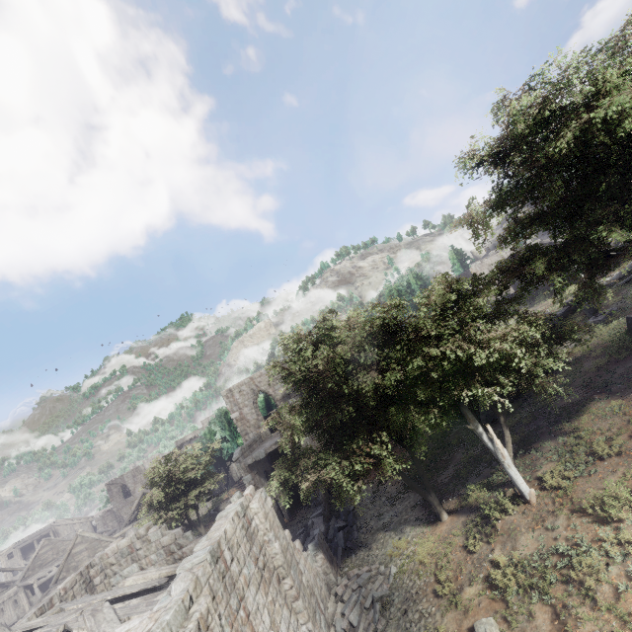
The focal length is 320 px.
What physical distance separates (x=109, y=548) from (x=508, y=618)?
668 inches

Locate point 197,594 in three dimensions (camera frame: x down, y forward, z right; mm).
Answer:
(5997, 6793, -2537)

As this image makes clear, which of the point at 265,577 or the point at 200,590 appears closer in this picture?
the point at 200,590

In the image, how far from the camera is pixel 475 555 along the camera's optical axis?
10734 millimetres

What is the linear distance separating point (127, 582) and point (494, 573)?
13028 millimetres

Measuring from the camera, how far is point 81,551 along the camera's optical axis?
95.8ft

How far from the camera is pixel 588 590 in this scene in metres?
7.55

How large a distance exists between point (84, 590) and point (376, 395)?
626 inches

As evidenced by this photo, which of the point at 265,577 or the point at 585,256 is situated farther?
the point at 585,256

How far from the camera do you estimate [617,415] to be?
11.8 m

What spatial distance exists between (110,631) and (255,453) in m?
12.5

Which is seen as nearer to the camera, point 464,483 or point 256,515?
point 256,515

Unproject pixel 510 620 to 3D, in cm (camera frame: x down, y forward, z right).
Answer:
(795, 824, 506)

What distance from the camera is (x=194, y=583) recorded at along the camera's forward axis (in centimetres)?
685

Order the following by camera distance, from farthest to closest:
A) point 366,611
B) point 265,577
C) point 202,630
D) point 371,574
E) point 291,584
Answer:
point 371,574, point 366,611, point 291,584, point 265,577, point 202,630

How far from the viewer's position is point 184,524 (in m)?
34.8

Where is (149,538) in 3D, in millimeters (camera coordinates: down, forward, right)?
(10829, 15367, -8092)

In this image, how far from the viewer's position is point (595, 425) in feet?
39.3

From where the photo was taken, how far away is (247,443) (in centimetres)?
2253

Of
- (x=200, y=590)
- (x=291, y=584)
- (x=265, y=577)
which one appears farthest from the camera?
(x=291, y=584)

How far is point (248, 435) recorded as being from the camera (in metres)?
26.3

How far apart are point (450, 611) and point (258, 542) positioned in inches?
246

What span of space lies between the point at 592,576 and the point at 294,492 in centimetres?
2097
